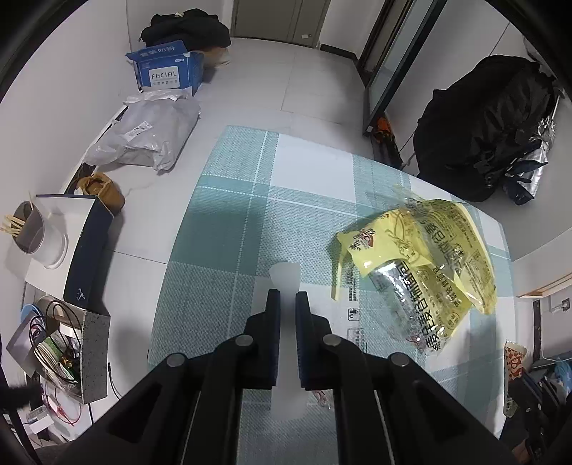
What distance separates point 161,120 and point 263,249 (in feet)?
2.361

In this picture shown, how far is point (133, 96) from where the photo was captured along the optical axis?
0.624 metres

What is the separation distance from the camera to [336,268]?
156mm

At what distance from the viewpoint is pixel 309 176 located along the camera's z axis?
7.19 inches

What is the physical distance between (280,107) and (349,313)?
1021 mm

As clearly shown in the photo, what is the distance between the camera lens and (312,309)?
0.462 feet

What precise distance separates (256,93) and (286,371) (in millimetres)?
1173

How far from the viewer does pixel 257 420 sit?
0.348 feet

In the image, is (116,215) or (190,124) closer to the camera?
(116,215)

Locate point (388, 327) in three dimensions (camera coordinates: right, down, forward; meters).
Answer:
(0.078, 0.063, 0.146)

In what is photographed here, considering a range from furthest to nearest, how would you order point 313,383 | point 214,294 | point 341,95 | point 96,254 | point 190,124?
point 341,95, point 190,124, point 96,254, point 214,294, point 313,383

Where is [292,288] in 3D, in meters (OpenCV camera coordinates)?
(0.004, 0.027, 0.131)

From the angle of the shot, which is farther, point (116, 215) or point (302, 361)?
point (116, 215)

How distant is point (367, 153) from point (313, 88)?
1.885 ft

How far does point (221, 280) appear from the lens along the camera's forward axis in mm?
137

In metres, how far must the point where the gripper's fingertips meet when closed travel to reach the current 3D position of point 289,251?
0.037

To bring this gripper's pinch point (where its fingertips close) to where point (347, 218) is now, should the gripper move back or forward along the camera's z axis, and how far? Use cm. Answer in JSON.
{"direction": "forward", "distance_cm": 4.3}

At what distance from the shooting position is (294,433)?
106mm

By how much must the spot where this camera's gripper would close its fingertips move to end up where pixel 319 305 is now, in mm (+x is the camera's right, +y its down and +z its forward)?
(23, 6, 12)

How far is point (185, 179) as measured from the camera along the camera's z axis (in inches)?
25.35

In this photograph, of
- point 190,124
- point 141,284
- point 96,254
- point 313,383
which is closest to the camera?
point 313,383

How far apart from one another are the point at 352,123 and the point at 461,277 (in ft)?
3.435

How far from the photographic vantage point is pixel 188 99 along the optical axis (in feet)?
2.356

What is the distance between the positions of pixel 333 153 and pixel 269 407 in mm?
218

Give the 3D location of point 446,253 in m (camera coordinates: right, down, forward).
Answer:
(0.125, 0.007, 0.138)

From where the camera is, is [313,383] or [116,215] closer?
[313,383]

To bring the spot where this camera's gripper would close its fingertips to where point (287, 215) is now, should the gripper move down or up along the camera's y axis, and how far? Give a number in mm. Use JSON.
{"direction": "up", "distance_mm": 56}
